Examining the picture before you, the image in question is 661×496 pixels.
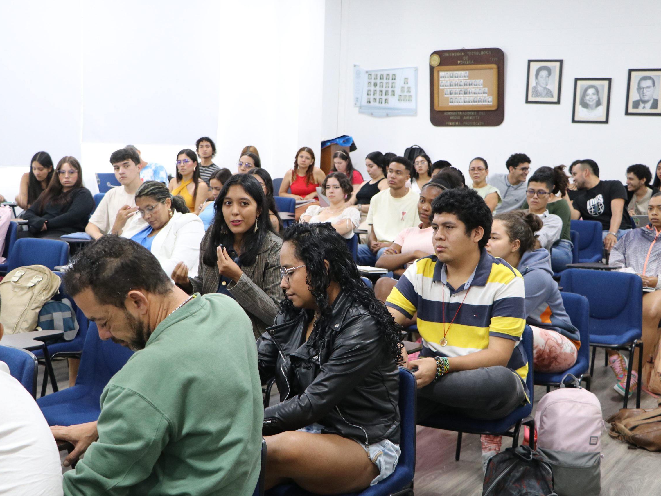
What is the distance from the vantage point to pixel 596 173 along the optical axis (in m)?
6.98

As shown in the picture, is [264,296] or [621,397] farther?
[621,397]

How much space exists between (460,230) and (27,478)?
5.79ft

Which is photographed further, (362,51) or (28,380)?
(362,51)

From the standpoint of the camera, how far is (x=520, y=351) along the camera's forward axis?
2.47 m

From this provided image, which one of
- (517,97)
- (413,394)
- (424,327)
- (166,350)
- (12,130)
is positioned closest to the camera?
(166,350)

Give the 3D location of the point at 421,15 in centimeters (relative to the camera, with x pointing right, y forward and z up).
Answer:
(127, 910, 326)

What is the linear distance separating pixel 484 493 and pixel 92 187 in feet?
22.1

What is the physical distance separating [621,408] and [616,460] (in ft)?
1.75

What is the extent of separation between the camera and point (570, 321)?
3040 mm

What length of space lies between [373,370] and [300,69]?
8.06 m

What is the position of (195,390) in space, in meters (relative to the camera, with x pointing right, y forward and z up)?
(-0.26, 1.23, -0.27)

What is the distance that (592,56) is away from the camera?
26.1 ft

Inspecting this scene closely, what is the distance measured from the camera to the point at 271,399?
12.1ft

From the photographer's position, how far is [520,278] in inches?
96.4

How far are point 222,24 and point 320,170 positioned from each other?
2.90m

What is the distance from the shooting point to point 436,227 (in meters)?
2.54

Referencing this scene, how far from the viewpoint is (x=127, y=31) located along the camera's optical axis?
8.04m

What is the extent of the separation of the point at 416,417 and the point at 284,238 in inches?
28.4

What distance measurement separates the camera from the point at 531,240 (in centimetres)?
311

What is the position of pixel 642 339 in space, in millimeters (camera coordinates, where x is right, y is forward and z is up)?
(1985, 4164, -583)

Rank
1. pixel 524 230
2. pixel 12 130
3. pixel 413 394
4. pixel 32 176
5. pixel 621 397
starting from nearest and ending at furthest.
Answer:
pixel 413 394
pixel 524 230
pixel 621 397
pixel 32 176
pixel 12 130

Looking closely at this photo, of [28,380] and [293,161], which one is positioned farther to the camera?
[293,161]
